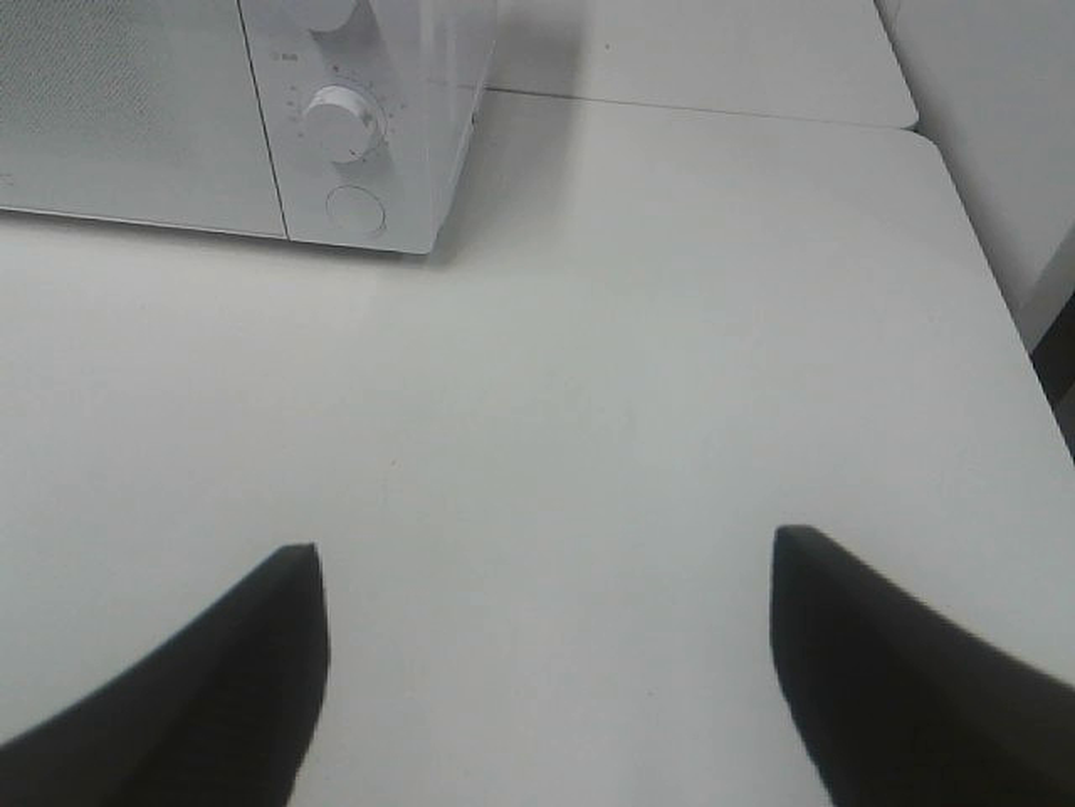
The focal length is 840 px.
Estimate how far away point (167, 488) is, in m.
0.425
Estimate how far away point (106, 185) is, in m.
0.521
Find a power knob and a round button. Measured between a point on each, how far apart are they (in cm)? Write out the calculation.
Power knob: pixel (341, 118), depth ≈ 44.8 cm
Round button: pixel (356, 210), depth ≈ 51.4 cm
Gap across the image ≈ 3.7 cm
Depth gap = 51.4 − 44.8 = 6.6 cm
Straight-line distance = √(gap across the image² + depth gap²) = √(3.7² + 6.6²) = 7.6 cm
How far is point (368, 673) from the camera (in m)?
0.366
